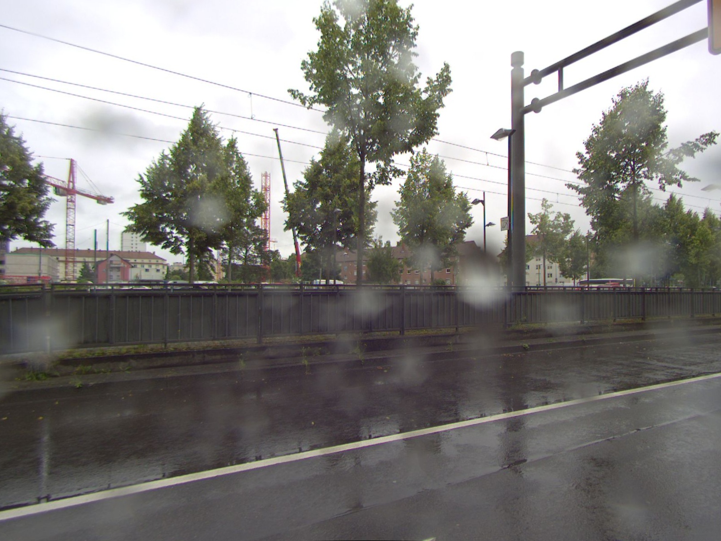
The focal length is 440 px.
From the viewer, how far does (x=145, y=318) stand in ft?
21.6

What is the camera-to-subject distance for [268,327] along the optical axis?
7584 millimetres

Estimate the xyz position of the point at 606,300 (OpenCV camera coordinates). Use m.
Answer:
(6.85, 0.80, 12.19)

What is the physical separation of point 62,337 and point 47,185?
25563 mm

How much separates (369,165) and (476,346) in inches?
163

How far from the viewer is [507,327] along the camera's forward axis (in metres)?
10.0

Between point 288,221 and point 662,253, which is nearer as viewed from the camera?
point 288,221

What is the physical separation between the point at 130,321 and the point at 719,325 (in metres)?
16.5

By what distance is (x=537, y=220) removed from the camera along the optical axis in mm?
27663

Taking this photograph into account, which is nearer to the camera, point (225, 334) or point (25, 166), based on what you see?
point (225, 334)

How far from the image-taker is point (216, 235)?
30.6m

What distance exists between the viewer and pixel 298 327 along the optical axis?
7.79m

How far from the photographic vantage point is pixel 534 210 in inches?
1170

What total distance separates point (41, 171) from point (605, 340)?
94.1 feet

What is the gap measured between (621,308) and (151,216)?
2561 cm

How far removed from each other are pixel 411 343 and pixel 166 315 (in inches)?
167

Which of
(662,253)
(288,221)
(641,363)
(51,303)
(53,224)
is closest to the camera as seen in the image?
(51,303)

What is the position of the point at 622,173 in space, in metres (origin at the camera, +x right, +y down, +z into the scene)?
(8.52, -3.01, 14.24)

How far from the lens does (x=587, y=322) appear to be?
37.6 feet

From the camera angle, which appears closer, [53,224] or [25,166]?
[25,166]

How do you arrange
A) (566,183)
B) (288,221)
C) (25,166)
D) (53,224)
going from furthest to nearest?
(288,221) > (53,224) > (25,166) > (566,183)

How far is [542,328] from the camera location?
415 inches

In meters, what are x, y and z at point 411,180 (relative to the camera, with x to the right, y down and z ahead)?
(2.58, -4.40, 22.57)
